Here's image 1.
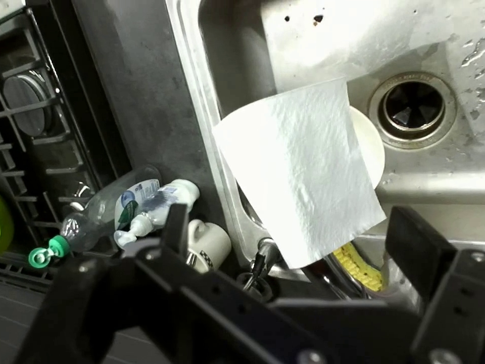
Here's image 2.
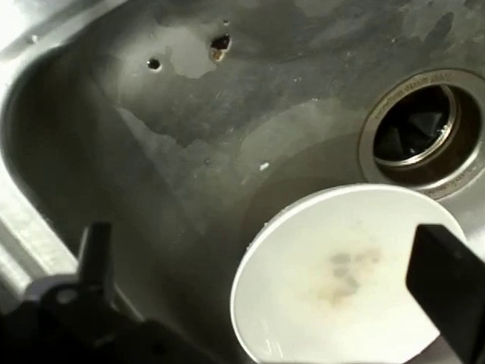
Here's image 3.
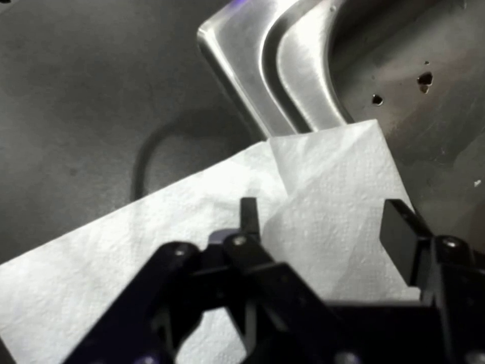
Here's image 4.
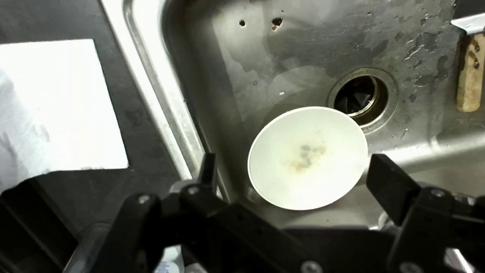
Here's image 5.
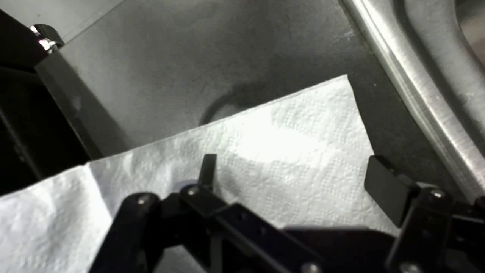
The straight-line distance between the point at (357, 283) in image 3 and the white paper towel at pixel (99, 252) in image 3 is 121 mm.
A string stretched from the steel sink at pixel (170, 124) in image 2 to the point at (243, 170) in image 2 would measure 71 mm.
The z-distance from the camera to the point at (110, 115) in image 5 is 185 mm.
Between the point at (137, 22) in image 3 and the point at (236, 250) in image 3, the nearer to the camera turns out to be the point at (236, 250) in image 3.
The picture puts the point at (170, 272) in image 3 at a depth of 105 mm.
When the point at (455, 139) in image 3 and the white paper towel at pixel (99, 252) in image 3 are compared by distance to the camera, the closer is the white paper towel at pixel (99, 252) in image 3.
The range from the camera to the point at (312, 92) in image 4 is 439 mm.
